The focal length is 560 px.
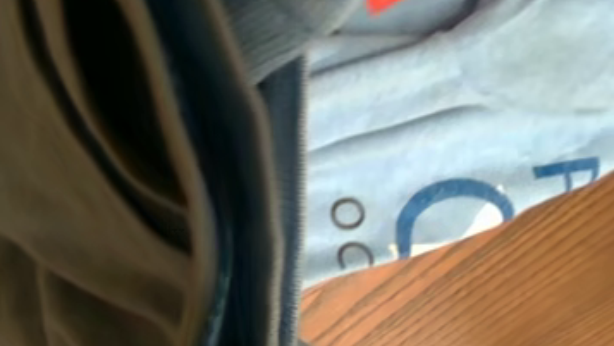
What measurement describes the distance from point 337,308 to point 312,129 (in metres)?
0.101

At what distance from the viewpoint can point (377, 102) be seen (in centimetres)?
20.5

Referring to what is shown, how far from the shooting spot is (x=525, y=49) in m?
0.204

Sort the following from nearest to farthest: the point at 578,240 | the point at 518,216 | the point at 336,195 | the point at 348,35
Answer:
1. the point at 348,35
2. the point at 336,195
3. the point at 518,216
4. the point at 578,240

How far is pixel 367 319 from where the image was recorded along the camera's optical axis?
0.897 ft

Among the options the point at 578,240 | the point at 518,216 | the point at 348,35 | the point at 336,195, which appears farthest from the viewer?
the point at 578,240

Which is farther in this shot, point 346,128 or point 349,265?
point 349,265

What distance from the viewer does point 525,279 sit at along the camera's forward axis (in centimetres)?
29.7

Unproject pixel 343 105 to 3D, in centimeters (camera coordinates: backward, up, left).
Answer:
(-20.1, 2.4, -1.2)

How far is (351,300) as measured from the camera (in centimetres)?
26.4

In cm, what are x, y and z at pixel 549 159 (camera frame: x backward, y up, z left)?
(-25.1, 0.6, -10.5)

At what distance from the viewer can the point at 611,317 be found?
1.097ft

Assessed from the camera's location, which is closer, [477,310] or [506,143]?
[506,143]

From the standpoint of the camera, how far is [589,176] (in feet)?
0.854

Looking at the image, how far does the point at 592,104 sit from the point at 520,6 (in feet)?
0.186

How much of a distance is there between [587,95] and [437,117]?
58mm

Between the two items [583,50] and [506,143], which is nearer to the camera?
[583,50]

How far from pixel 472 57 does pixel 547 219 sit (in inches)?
4.74

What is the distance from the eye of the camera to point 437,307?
11.23 inches

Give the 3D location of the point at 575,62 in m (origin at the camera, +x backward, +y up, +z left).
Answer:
(-0.213, 0.040, -0.098)

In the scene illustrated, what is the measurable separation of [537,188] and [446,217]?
1.77 inches

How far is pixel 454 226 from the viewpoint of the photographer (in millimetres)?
248

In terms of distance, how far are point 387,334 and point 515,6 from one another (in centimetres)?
16.6
